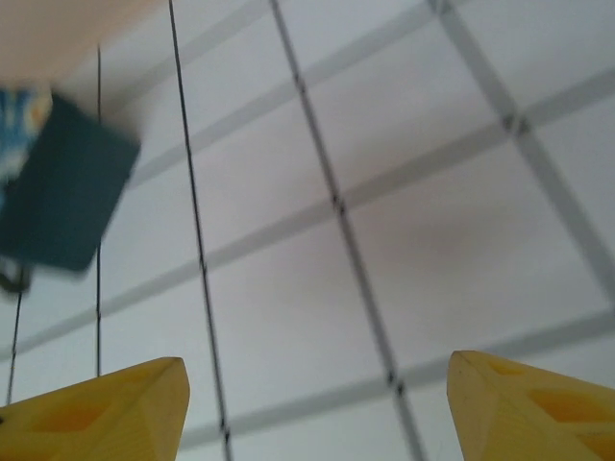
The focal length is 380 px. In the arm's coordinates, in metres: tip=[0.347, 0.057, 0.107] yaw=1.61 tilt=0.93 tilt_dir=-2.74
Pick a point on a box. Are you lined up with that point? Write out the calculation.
Box: pixel (62, 187)
Going straight down, the gripper lands at: (408, 378)
Error right in the picture ≈ -0.220 m
Error up in the picture ≈ 0.134 m
Picture right, in the arm's axes = (cos(yaw), sin(yaw)) = (cos(1.61), sin(1.61)) = (-0.039, 0.999)
Picture up, in the arm's axes = (-sin(yaw), cos(yaw)) = (-0.999, -0.039)
Move = error right * picture right + error up * picture up = -0.220 * (-0.039, 0.999) + 0.134 * (-0.999, -0.039) = (-0.125, -0.225) m
Target = tip + move = (0.347, 0.057) + (-0.125, -0.225) = (0.222, -0.168) m
Length of the move = sqrt((-0.125)^2 + (-0.225)^2) = 0.257 m
Lined up (within 0.02 m)? 0.257 >= 0.02, so no
